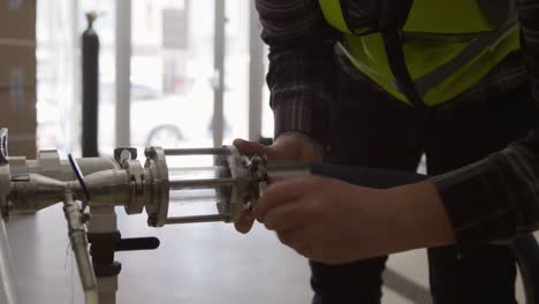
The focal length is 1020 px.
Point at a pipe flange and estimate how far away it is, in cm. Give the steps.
Pixel: (157, 187)
Edges: (156, 147), (158, 226)
Apparent size = √((158 - 156)² + (226 - 147)²) = 79 px
Physical size ≈ 10.2 cm
Distance from the camera = focal length × physical size / apparent size = 1020 × 10.2 / 79 = 131.7 cm
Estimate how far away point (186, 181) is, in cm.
134.0
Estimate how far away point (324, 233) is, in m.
1.359
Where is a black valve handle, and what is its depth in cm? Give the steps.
Pixel: (78, 175)
Edges: (69, 154), (89, 199)
Apparent size = √((89 - 69)² + (199 - 154)²) = 49 px
Physical size ≈ 6.3 cm
Distance from the camera = focal length × physical size / apparent size = 1020 × 6.3 / 49 = 131.1 cm
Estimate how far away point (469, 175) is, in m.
1.408
